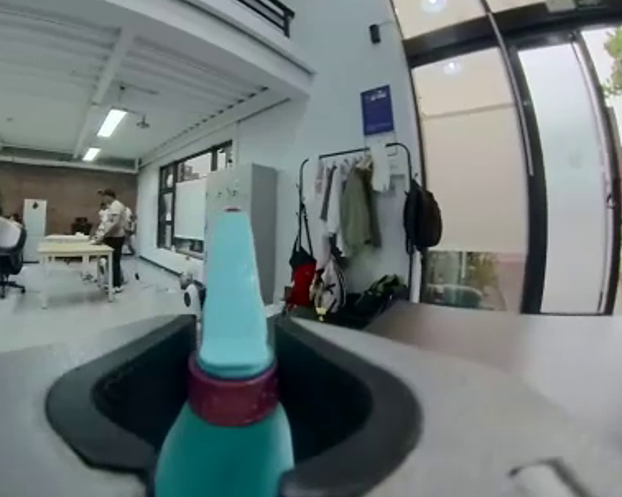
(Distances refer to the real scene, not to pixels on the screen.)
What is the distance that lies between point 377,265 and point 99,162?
582.7 cm

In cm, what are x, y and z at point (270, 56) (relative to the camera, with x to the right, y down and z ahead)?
(-28.3, -177.7, 189.2)

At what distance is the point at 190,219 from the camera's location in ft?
14.276

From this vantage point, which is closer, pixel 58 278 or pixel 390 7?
pixel 390 7

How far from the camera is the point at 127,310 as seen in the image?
8.342 feet

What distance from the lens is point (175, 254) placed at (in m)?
4.368

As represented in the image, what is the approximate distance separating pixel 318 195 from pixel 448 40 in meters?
1.945

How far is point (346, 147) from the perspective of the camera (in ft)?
7.570

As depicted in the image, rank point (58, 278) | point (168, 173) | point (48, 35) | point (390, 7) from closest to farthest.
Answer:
point (48, 35)
point (390, 7)
point (58, 278)
point (168, 173)

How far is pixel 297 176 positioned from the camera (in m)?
2.659

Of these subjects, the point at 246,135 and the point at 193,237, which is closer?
the point at 246,135

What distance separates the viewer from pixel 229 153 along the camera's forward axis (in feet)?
11.678

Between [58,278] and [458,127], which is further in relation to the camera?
[58,278]

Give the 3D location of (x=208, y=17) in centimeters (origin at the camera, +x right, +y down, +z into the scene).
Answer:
(-69.0, -177.9, 129.4)

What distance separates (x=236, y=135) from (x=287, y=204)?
4.573 feet

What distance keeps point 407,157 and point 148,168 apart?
544.1 centimetres

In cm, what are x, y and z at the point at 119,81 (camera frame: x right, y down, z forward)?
(-211.3, -187.7, 185.3)

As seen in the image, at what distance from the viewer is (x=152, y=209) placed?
4904 millimetres

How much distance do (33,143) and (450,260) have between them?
7125 millimetres

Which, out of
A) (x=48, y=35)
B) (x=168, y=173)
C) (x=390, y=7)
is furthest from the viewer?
(x=168, y=173)

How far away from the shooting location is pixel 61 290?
2.564m

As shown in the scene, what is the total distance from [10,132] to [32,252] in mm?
2535

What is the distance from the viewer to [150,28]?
41.35 inches
